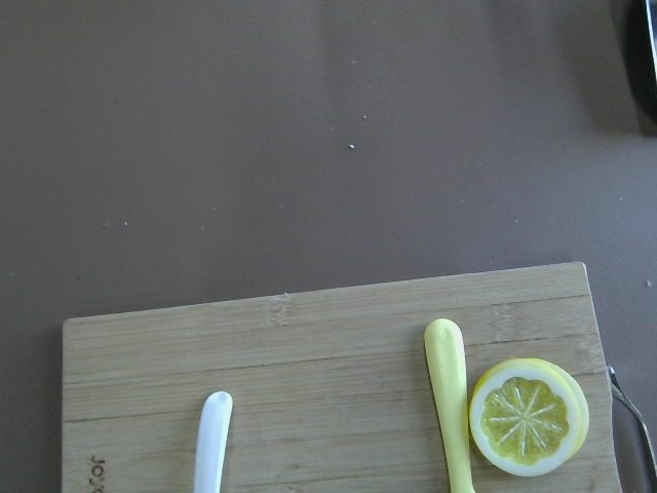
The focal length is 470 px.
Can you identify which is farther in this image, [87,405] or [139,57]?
[139,57]

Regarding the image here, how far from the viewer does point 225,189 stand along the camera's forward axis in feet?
1.08

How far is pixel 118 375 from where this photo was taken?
0.30 m

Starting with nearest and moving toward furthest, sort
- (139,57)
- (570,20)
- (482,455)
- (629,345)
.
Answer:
(482,455)
(629,345)
(570,20)
(139,57)

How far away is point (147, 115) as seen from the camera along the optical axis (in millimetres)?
346

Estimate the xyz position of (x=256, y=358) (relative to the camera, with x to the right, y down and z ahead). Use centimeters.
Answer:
(-4.5, 7.0, 29.0)

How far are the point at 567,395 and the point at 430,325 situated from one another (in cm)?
8.1

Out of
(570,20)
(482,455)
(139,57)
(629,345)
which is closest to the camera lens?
(482,455)

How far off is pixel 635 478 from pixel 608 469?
0.089 feet

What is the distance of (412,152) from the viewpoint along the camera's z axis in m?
0.32

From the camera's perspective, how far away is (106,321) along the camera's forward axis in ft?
0.99

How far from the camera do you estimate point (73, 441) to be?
291 mm

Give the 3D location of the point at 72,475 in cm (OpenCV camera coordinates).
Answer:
(-15.7, 14.0, 28.7)

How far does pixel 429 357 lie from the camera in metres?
0.27

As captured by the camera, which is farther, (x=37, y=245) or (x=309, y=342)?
(x=37, y=245)

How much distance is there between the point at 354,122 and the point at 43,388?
27.4 cm

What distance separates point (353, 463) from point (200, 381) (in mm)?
103

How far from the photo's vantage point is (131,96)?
350 millimetres

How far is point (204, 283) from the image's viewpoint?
0.32 m

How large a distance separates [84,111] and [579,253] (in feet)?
1.18

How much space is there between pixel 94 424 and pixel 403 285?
0.21 metres

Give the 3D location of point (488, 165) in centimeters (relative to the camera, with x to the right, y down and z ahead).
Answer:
(10.6, -5.3, 31.7)

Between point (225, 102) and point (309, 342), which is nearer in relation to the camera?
point (309, 342)
